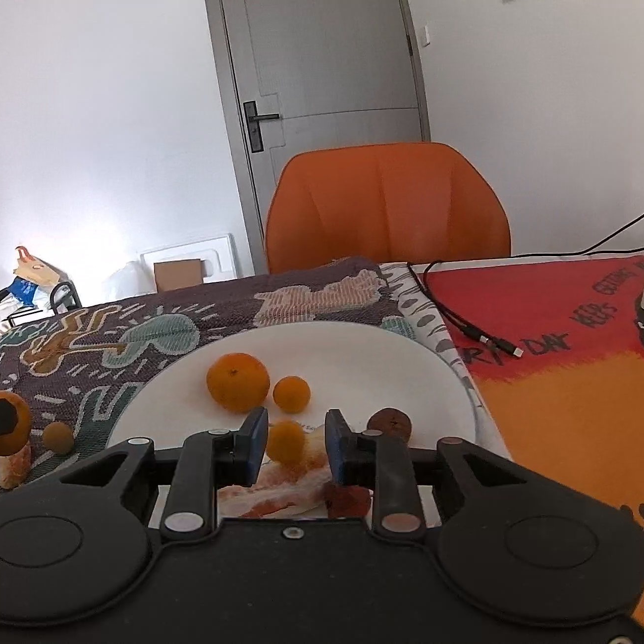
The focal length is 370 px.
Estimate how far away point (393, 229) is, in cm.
71.4
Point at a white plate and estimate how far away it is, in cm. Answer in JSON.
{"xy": [358, 370], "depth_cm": 25.1}
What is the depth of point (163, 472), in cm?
8.6
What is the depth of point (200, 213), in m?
1.631
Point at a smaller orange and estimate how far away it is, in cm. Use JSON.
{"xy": [9, 444], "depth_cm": 14.9}
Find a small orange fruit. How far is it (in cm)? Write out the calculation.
Location: (238, 381)
Edges: (218, 403), (260, 361)
Span in pixels = √((260 - 218)² + (403 - 361)²) = 59 px
True span ≈ 4.1 cm
Depth = focal length · true span / span in pixels = 370 · 4.1 / 59 = 25.7 cm
